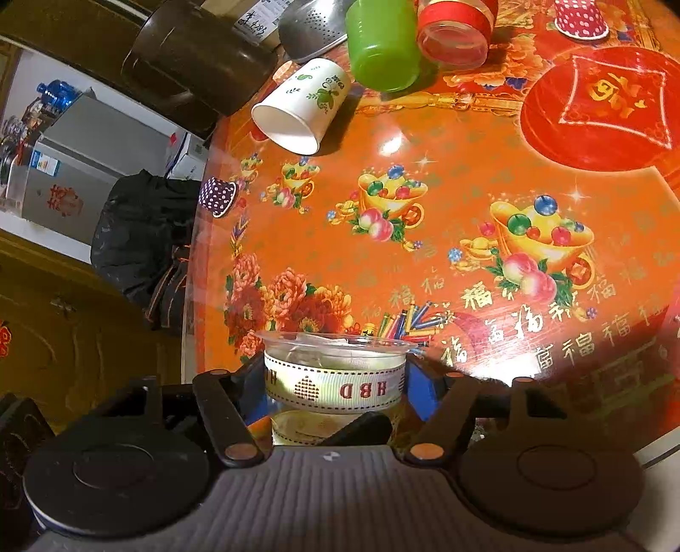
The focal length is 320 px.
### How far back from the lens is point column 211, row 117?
Roughly 42.7 inches.

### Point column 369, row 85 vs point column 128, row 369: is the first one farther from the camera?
No.

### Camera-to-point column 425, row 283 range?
Roughly 6.9 inches.

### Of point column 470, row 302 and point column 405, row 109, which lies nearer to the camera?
Point column 470, row 302.

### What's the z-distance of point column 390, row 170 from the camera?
Roughly 8.5 inches.

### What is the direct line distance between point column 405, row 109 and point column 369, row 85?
Roughly 1.5 inches.

